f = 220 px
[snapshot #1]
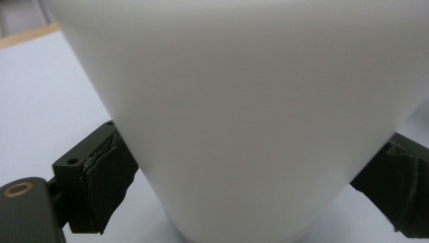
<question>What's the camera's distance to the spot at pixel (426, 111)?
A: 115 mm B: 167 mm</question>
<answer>B</answer>
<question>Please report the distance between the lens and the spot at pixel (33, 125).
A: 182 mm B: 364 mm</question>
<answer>A</answer>
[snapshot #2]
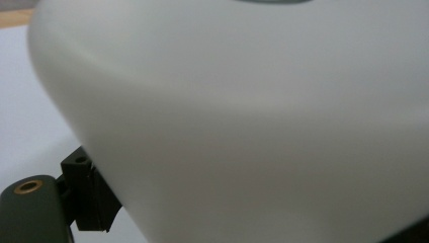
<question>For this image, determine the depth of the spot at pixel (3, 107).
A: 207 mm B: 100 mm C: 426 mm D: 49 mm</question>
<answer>A</answer>
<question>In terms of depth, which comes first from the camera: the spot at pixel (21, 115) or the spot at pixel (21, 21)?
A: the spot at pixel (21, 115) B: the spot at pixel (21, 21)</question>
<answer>A</answer>
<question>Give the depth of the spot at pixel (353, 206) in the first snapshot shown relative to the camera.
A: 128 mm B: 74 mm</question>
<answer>A</answer>
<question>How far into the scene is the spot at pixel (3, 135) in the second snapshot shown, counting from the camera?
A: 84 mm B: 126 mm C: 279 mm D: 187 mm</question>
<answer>D</answer>
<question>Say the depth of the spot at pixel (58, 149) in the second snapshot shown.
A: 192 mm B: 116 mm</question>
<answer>A</answer>
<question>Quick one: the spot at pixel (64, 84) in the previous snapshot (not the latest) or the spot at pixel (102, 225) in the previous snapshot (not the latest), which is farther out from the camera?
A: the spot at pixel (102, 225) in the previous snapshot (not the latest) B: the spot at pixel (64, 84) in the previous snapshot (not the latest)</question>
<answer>B</answer>
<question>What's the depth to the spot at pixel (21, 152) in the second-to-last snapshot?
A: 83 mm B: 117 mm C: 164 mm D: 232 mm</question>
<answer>C</answer>
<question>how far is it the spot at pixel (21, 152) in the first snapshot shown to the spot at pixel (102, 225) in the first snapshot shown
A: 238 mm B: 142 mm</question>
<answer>B</answer>
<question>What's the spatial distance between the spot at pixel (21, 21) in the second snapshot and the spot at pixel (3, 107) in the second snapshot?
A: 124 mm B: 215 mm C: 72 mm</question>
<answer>B</answer>
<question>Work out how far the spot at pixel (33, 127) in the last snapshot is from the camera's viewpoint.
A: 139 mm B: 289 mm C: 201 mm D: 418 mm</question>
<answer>C</answer>
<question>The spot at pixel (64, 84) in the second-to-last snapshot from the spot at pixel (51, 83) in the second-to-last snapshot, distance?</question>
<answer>15 mm</answer>
